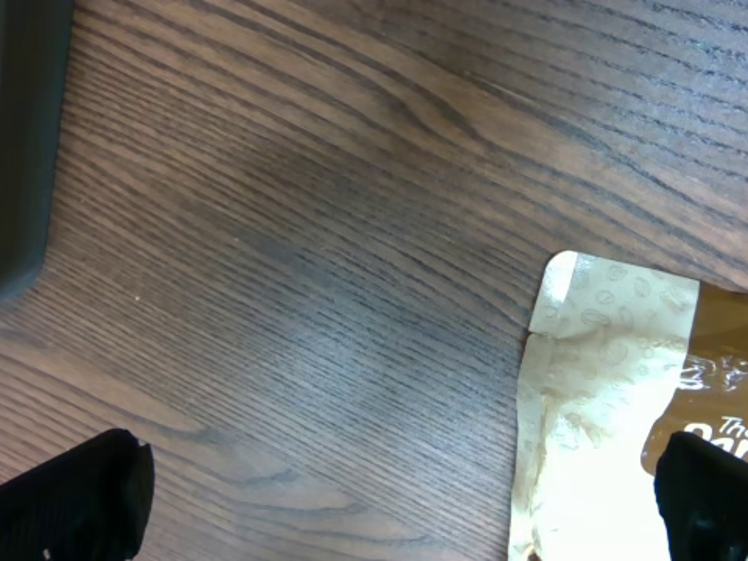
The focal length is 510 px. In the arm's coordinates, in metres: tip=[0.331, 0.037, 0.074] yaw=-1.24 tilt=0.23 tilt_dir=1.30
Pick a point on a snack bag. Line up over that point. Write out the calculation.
Snack bag: pixel (663, 356)
Spot straight below the gripper: (431, 307)
Error right in the picture ≈ 0.073 m
Error up in the picture ≈ -0.008 m
Picture right, in the arm's axes = (cos(yaw), sin(yaw)) = (cos(-1.24), sin(-1.24)) = (0.325, -0.946)
Picture up, in the arm's axes = (-sin(yaw), cos(yaw)) = (0.946, 0.325)
Move = error right × picture right + error up × picture up = 0.073 × (0.325, -0.946) + (-0.008) × (0.946, 0.325) = (0.016, -0.072) m
Target = tip + move = (0.331, 0.037) + (0.016, -0.072) = (0.347, -0.035) m
Length of the move = √(0.016² + (-0.072)²) = 0.074 m
Lined up already (within 0.02 m)? 0.074 ≥ 0.02, so no
